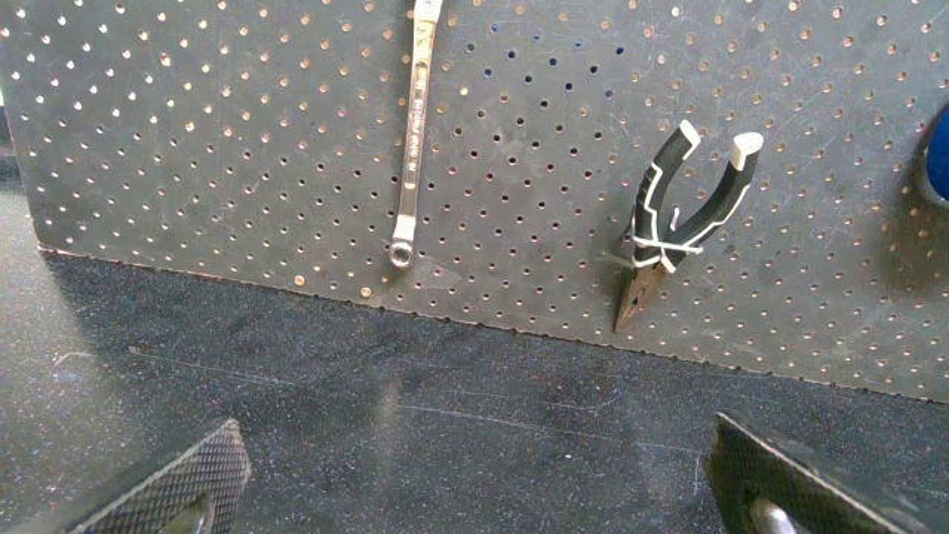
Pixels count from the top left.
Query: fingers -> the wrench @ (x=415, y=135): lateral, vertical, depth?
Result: left by 4.8 cm; up by 1.2 cm; forward by 24.4 cm
